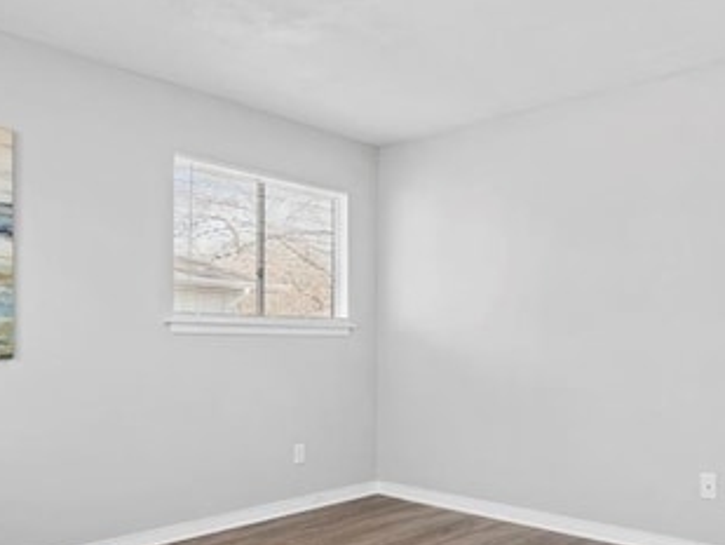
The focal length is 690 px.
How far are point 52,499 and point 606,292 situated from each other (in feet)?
9.84

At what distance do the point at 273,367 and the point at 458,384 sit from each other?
3.90ft

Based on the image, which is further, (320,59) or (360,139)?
(360,139)

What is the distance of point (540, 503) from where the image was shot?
394cm

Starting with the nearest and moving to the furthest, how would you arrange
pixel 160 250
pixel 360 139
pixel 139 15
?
pixel 139 15, pixel 160 250, pixel 360 139

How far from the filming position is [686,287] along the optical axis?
338 centimetres

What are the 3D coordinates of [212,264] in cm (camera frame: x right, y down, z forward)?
(-86, -3, 437)

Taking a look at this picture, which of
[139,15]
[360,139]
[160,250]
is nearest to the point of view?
[139,15]

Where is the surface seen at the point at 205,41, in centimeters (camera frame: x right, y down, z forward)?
(-70, -106, 354)

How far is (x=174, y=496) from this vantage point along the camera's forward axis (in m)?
3.93

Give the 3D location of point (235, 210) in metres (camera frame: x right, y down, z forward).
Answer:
(-0.74, -0.36, 4.50)

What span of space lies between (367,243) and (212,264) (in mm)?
1189

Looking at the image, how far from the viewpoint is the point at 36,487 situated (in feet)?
11.3

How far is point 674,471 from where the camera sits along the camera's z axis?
333 cm

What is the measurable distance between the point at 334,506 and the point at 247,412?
0.91 meters

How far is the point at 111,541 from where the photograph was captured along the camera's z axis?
367cm

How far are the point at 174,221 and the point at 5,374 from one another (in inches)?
46.5

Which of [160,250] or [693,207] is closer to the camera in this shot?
[693,207]

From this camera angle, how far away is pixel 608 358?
3.69 m

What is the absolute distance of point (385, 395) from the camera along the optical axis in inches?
196

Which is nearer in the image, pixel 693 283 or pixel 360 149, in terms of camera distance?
pixel 693 283

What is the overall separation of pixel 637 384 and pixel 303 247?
2.38 m

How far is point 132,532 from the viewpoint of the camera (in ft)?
12.3
